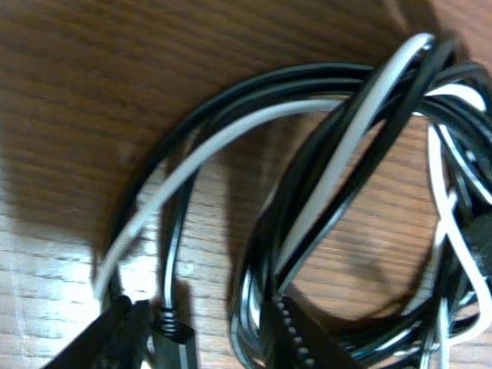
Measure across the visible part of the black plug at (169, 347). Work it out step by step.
Physical span ~ 1.3 cm
Opposite edges: (154, 348), (196, 346)
Span in pixels = sqrt((196 - 154)**2 + (348 - 346)**2) = 42 px
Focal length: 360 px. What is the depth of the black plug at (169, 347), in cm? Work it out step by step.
Depth = focal length * physical span / span in pixels = 360 * 1.3 / 42 = 11.1 cm
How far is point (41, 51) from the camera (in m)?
0.081
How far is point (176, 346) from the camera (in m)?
0.110
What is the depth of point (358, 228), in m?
0.125
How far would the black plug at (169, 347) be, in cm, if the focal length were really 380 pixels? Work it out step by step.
Depth = focal length * physical span / span in pixels = 380 * 1.3 / 42 = 11.8 cm
